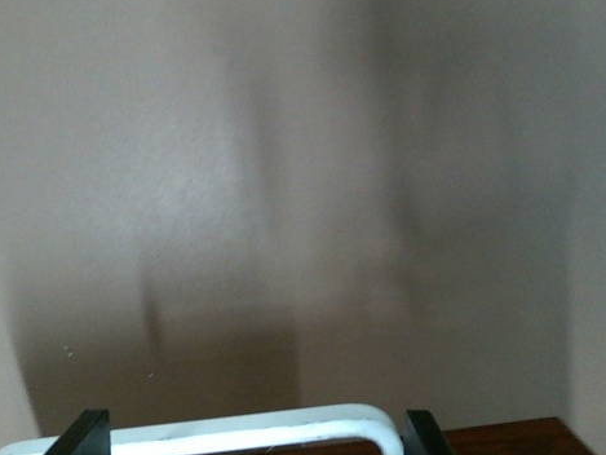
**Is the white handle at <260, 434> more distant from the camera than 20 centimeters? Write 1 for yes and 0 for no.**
0

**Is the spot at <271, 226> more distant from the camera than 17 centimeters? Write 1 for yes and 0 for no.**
1

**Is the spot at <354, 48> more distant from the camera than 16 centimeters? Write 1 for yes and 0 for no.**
1

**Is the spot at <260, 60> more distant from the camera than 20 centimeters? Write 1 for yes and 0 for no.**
1

